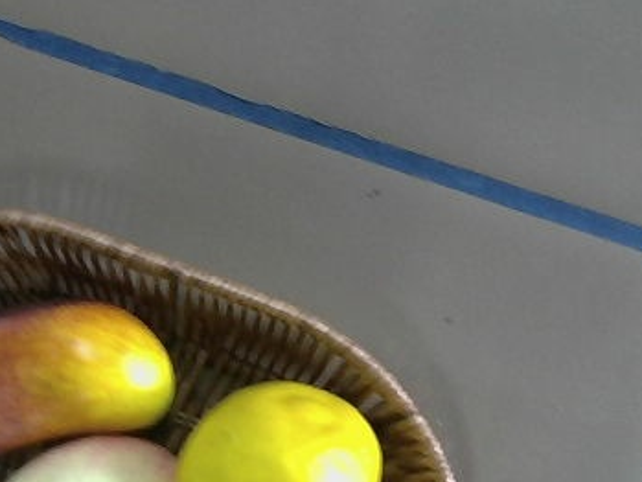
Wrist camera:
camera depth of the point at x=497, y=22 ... 36.6 cm
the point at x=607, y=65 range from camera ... 36.0 cm
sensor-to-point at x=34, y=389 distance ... 32.0 cm
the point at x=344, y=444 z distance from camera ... 30.4 cm
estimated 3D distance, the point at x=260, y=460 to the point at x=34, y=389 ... 9.2 cm
